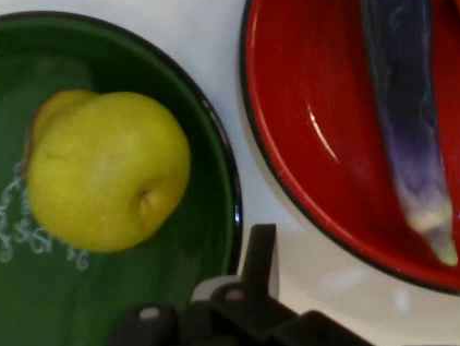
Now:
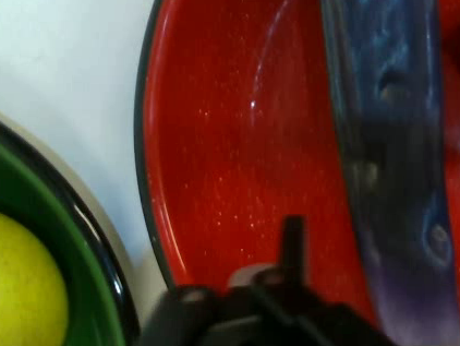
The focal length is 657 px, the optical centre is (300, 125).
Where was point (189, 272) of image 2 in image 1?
[272, 133]
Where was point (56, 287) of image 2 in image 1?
[189, 144]
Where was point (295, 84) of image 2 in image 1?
[337, 30]
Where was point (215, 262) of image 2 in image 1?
[287, 134]
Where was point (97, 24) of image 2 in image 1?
out of view
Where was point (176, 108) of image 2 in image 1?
[264, 35]
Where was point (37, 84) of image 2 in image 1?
[167, 31]
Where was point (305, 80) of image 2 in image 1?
[344, 27]
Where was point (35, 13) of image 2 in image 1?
out of view
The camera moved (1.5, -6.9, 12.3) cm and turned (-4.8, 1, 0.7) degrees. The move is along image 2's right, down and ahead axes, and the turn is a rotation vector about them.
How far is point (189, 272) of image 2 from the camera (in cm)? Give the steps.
Same point in image 1: (272, 133)
Lens distortion: small
With the camera's turn undone = (272, 133) rotated by (4.8, -1, -0.7) degrees = (260, 78)
Disparity in y = 78 − 272 = -194 px
Pixels from centre = 78 − 125 = -47 px
Depth = (focal length × move down − pixels from centre × move ahead) / disparity = (657 × (-6.9) − (-47) × 12.3) / (-194) = (-4533.3 − (-578.1)) / (-194) = -3955.2 / (-194) = 20.4 cm
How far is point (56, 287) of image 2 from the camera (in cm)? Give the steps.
Same point in image 1: (189, 144)
Lens distortion: small
With the camera's turn undone = (189, 144) rotated by (4.8, -1, -0.7) degrees = (177, 90)
Disparity in y = 90 − 287 = -197 px
Pixels from centre = 90 − 125 = -35 px
Depth = (focal length × move down − pixels from centre × move ahead) / disparity = (657 × (-6.9) − (-35) × 12.3) / (-197) = (-4533.3 − (-430.5)) / (-197) = -4102.8 / (-197) = 20.8 cm
